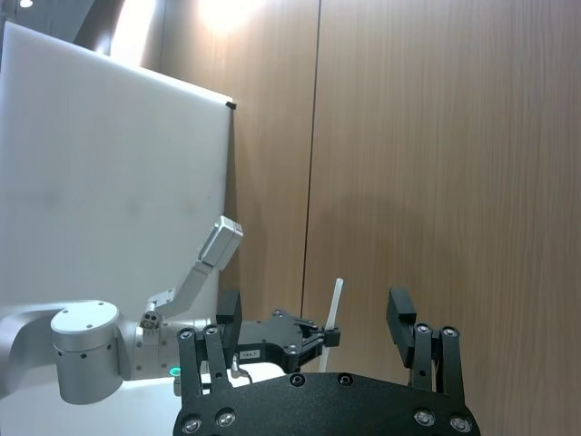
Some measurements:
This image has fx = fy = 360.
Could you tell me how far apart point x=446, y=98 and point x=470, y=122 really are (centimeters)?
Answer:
6.1 cm.
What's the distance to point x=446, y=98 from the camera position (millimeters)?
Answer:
561 mm.
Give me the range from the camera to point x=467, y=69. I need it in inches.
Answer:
21.1 in.
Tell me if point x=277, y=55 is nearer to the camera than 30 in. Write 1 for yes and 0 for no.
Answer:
0
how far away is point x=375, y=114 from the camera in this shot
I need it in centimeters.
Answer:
66.3 cm.
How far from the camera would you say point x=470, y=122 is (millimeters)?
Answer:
528 mm.
